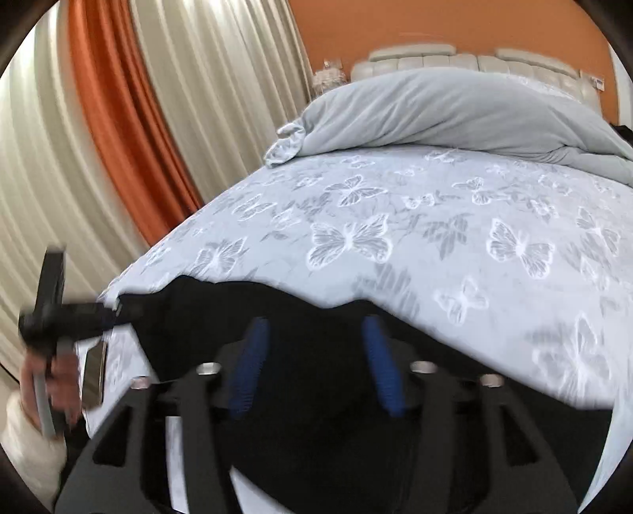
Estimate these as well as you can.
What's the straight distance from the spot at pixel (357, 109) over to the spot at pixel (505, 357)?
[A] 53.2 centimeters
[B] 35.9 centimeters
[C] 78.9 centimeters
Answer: C
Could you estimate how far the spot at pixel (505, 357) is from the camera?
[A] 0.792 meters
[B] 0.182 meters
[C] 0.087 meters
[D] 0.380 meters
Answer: B
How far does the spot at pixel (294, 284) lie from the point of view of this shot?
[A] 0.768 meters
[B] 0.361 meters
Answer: B
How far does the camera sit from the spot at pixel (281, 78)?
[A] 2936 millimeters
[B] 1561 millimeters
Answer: B
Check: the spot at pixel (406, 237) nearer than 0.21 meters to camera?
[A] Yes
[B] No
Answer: B
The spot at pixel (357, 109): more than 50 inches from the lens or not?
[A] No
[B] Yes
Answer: A
